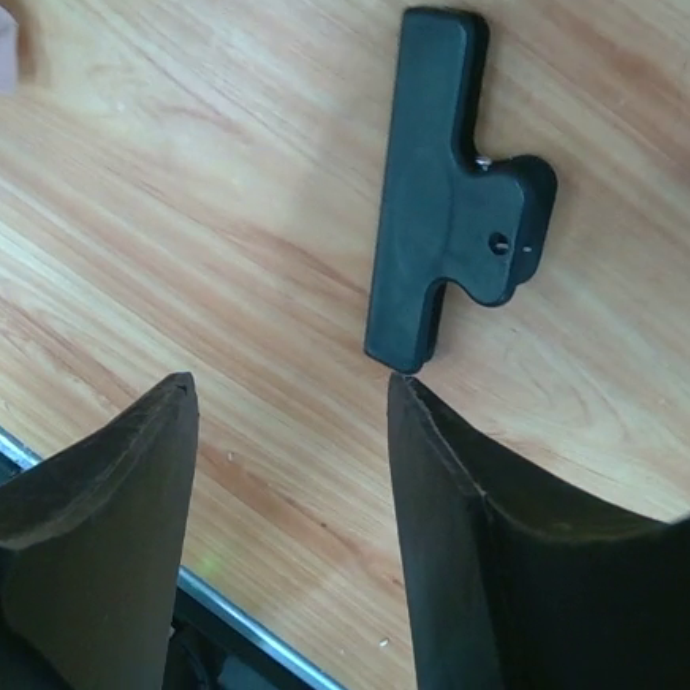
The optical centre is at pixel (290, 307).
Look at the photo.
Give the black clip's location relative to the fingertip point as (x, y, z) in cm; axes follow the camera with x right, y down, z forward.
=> (5.0, -4.4, 2.2)
